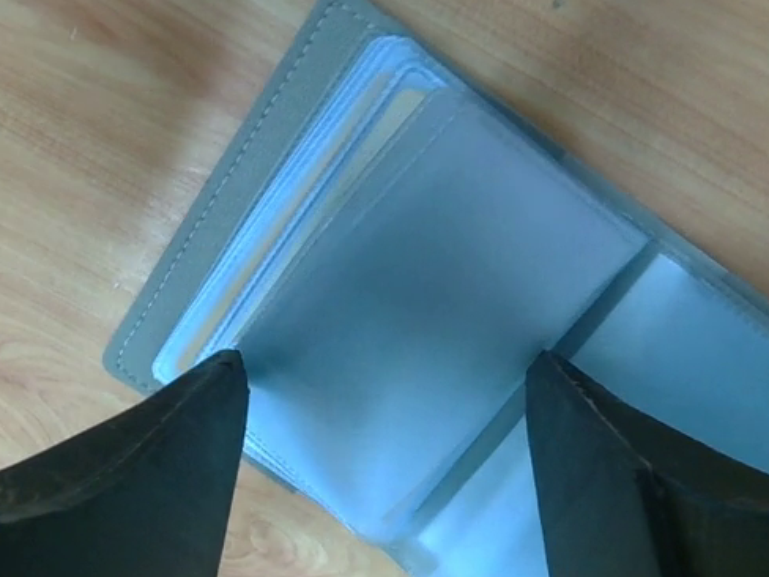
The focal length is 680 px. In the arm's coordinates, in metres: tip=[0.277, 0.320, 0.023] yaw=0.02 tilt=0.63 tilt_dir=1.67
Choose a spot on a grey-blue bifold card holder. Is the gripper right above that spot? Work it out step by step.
Grey-blue bifold card holder: at (405, 249)
Going straight down, the gripper lands at: (355, 371)
Gap right in the image ≈ 0.012 m
Gap up in the image ≈ 0.027 m
Image right, in the arm's axes = (cos(yaw), sin(yaw)) = (cos(0.02), sin(0.02)) = (1.000, 0.020)
Image up, in the arm's axes = (-sin(yaw), cos(yaw)) = (-0.020, 1.000)
Move = gap right × image right + gap up × image up = 0.012 × (1.000, 0.020) + 0.027 × (-0.020, 1.000) = (0.011, 0.027) m
Goal = tip + move = (0.277, 0.320) + (0.011, 0.027) = (0.288, 0.347) m
Distance to move = √(0.011² + 0.027²) = 0.029 m
Lined up (within 0.02 m)? 0.029 ≥ 0.02, so no
